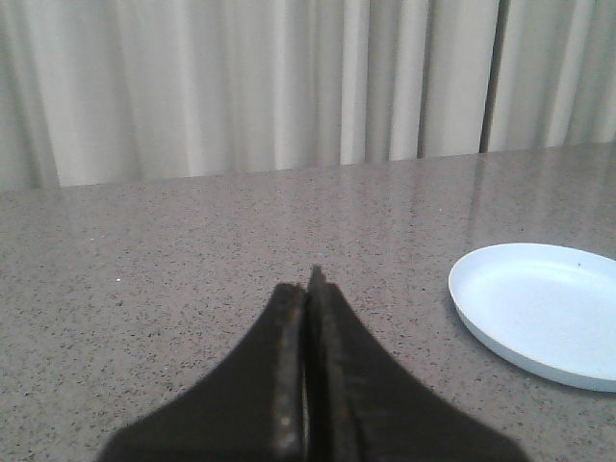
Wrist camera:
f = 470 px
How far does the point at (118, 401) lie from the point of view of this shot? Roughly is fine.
13 in or so.
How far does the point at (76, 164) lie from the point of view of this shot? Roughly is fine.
27 in or so.
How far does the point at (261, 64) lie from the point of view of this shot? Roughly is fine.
28 in or so.
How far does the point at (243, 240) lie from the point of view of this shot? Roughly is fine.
21 in or so.
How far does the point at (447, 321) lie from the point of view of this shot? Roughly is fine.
15 in or so.
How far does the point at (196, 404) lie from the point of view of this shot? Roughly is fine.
3 in or so.
